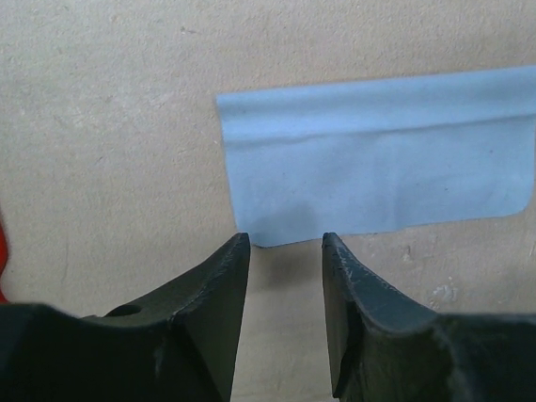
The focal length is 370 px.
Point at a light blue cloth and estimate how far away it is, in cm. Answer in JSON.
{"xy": [372, 156], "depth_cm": 16.0}
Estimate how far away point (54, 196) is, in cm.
15.1
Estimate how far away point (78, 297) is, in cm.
16.1
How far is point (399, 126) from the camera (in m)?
0.158
